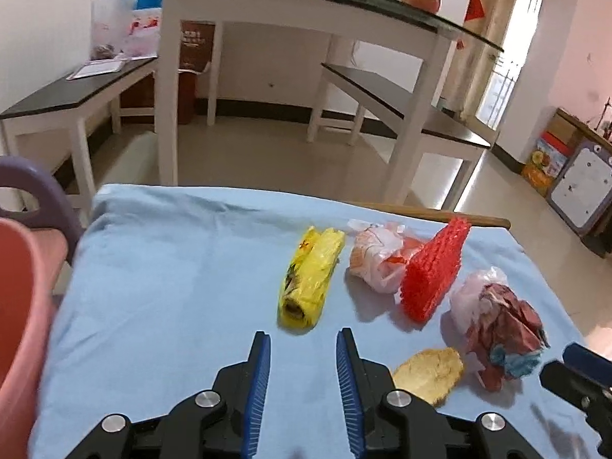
Hit the light blue cloth at [177, 278] from its right side, as seen in the image: would it move toward the picture's middle?
=> No.
To move the light blue cloth at [177, 278] to the centre of the picture, should it be slid left or right?
=> Right.
